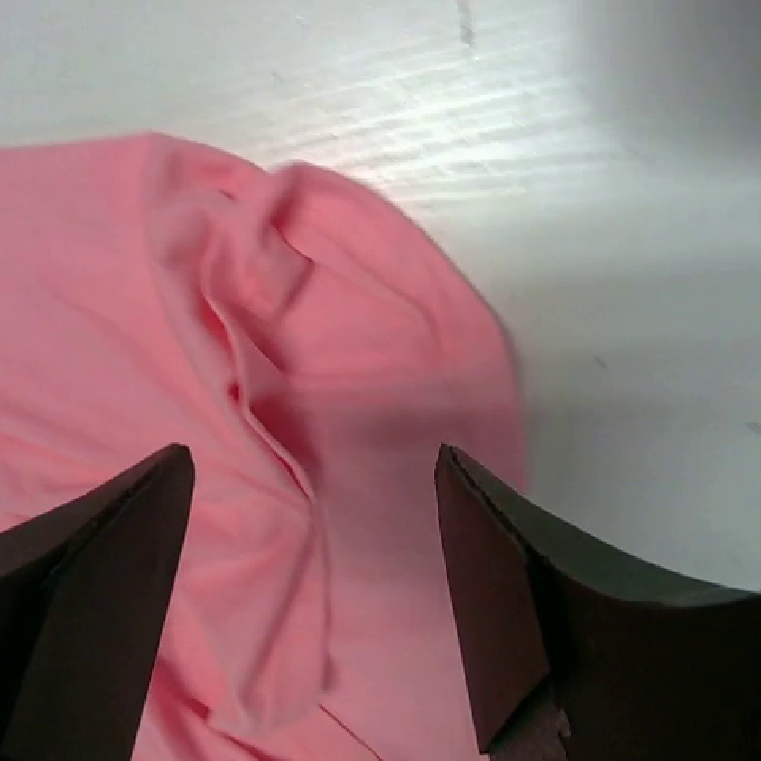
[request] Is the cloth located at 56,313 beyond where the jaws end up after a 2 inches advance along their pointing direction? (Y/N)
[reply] Y.
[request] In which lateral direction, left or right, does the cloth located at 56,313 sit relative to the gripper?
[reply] Left.
